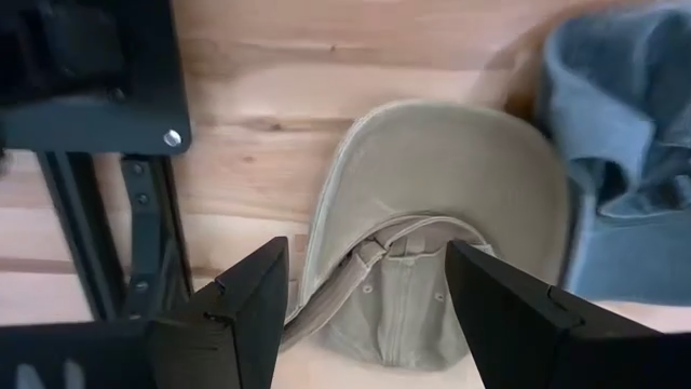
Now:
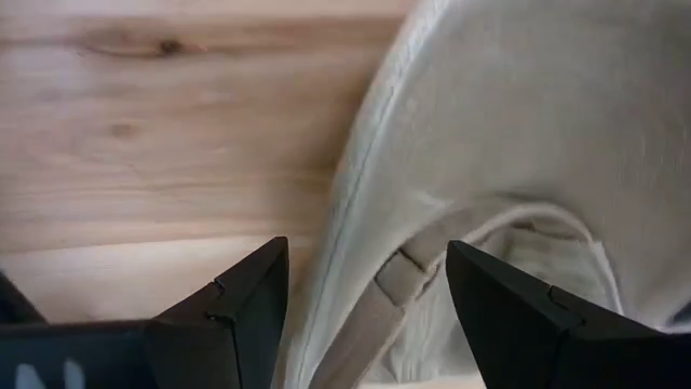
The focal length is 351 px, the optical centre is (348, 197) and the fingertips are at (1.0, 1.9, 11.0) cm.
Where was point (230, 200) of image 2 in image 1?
[288, 198]
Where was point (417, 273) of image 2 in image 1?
[379, 248]
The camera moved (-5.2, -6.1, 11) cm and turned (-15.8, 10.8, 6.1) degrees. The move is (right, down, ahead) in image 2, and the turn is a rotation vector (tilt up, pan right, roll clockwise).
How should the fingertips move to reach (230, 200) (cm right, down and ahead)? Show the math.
Same point in image 1: (288, 198)
Lens distortion: small
With the camera's turn undone = (288, 198) rotated by (15.8, -10.8, -6.1) degrees = (208, 107)
Shift in y = 107 − 200 = -93 px
Pixels from centre = 107 − 197 = -90 px
Depth = (focal length × move down − pixels from centre × move ahead) ÷ shift = (351 × (-6.1) − (-90) × 11) ÷ (-93) = (-2141.1 − (-990)) ÷ (-93) = -1151.1 ÷ (-93) = 12.4 cm
Right of the camera = (x − centre x) × depth ÷ focal length = (230 − 348) × 12.4 ÷ 351 = -4.2 cm
Down from the camera = (y − centre y) × depth ÷ focal length = (200 − 197) × 12.4 ÷ 351 = 0.1 cm
Offset = (right, down, depth) − fingertips = (-4.2, 0.1, 12.4) − (1.0, 1.9, 11.0) = (-5.2, -1.8, 1.4) cm
Would closing now pinch that exact spot? no
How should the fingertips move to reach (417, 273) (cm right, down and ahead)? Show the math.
Same point in image 1: (379, 248)
Lens distortion: small
With the camera's turn undone = (379, 248) rotated by (15.8, -10.8, -6.1) degrees = (312, 150)
Shift in y = 150 − 273 = -123 px
Pixels from centre = 150 − 197 = -47 px
Depth = (focal length × move down − pixels from centre × move ahead) ÷ shift = (351 × (-6.1) − (-47) × 11) ÷ (-123) = (-2141.1 − (-517)) ÷ (-123) = -1624.1 ÷ (-123) = 13.2 cm
Right of the camera = (x − centre x) × depth ÷ focal length = (417 − 348) × 13.2 ÷ 351 = 2.6 cm
Down from the camera = (y − centre y) × depth ÷ focal length = (273 − 197) × 13.2 ÷ 351 = 2.9 cm
Offset = (right, down, depth) − fingertips = (2.6, 2.9, 13.2) − (1.0, 1.9, 11.0) = (1.6, 1.0, 2.2) cm
Would closing now pinch that exact spot? no
